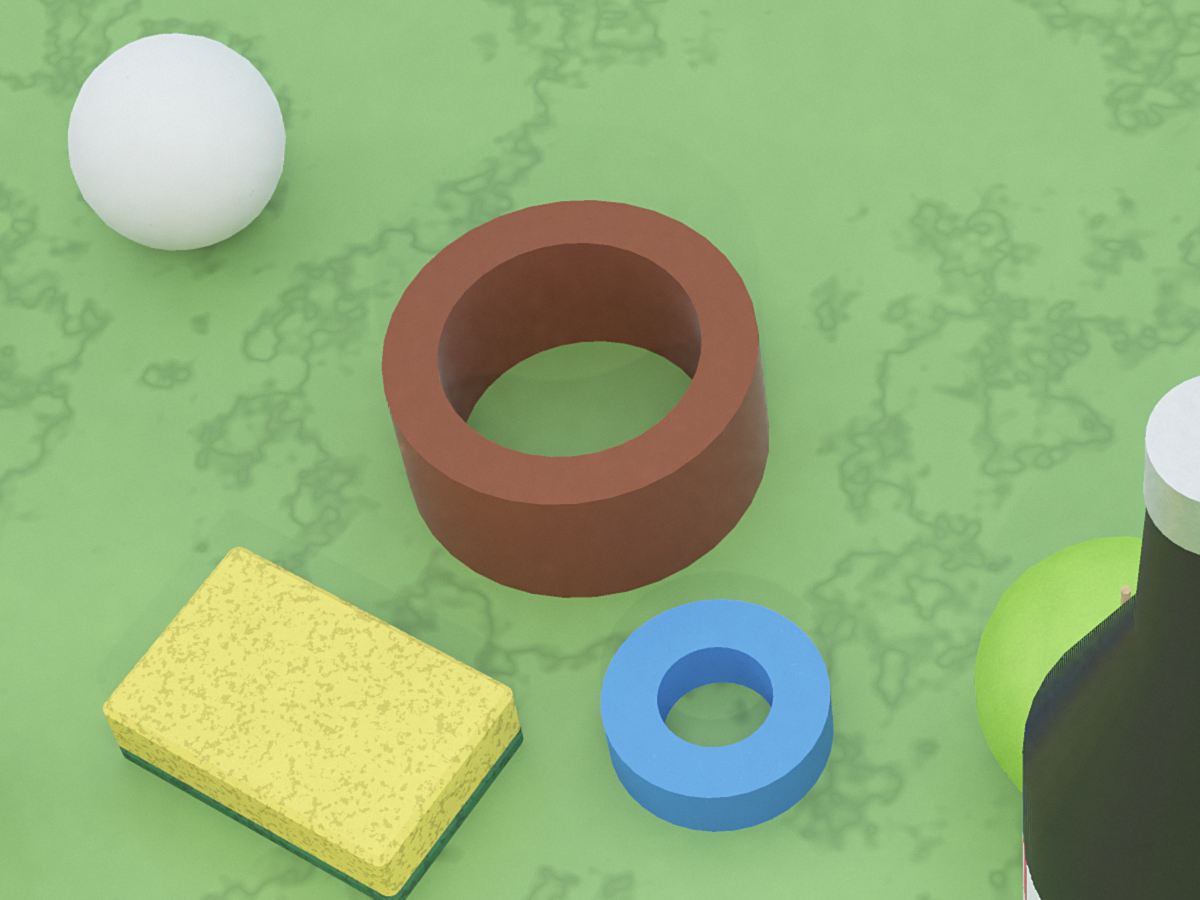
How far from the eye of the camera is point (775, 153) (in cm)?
105.6

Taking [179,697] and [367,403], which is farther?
[367,403]

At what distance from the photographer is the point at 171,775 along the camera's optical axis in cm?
94.3

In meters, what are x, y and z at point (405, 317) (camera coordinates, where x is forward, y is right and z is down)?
(0.973, -0.056, -0.038)

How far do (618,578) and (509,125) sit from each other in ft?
0.600

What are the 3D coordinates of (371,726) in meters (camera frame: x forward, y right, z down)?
(0.920, -0.062, 0.075)

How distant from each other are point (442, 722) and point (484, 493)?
0.214 ft

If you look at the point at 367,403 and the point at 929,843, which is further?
the point at 367,403

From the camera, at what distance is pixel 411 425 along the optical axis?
951mm

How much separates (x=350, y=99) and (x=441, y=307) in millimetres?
140

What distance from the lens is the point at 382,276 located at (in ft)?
3.428

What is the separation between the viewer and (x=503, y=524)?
0.945 meters

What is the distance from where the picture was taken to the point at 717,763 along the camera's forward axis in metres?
0.911

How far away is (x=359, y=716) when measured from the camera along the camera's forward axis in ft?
3.025

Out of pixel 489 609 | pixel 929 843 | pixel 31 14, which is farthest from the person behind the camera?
pixel 31 14

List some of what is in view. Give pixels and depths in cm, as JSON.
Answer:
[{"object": "ball", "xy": [176, 141], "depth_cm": 100.8}, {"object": "sponge", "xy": [315, 725], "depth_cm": 92.2}]

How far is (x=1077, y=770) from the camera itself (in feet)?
2.259

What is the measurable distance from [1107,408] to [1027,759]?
0.294 m
